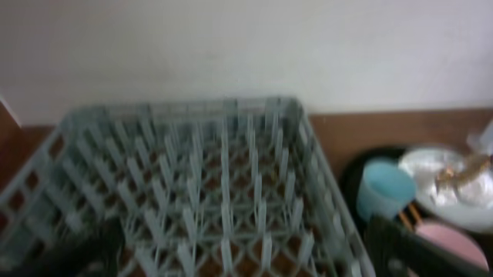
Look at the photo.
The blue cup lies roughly 0.409m from the fingertips.
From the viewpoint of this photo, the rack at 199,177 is 0.484m away.
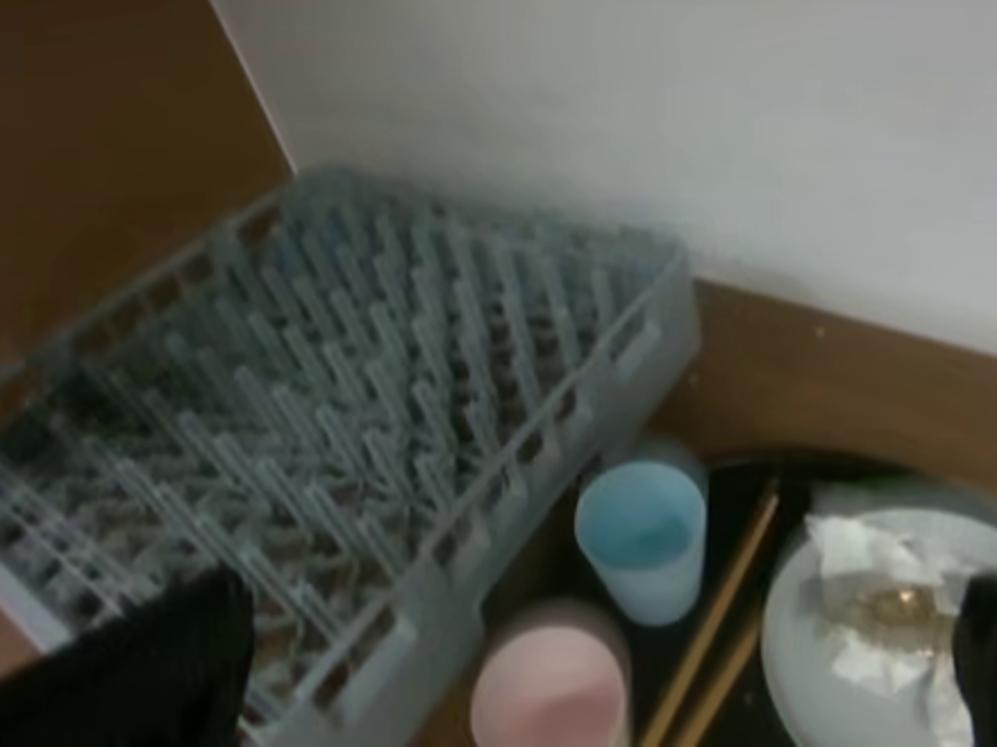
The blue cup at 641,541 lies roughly 0.364m from the fingertips.
